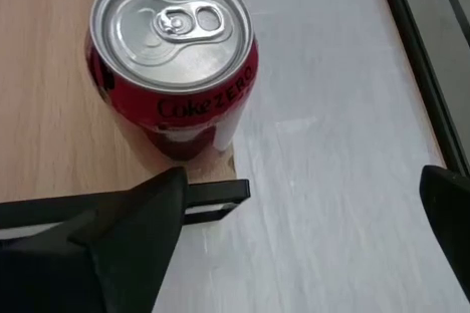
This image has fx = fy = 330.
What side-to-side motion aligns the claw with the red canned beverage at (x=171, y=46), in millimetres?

46 mm to the left

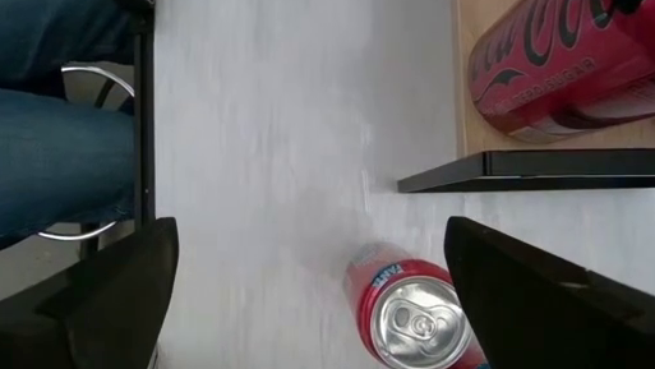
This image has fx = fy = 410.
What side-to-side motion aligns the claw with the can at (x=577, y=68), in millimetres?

86 mm to the right

